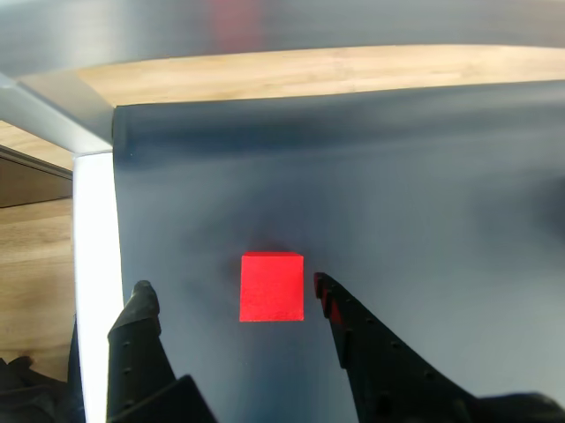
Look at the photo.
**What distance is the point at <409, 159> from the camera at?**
about 7.0 in

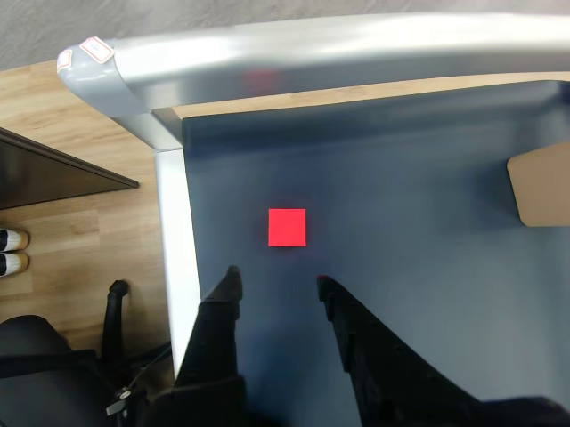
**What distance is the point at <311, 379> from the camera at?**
about 6.3 in

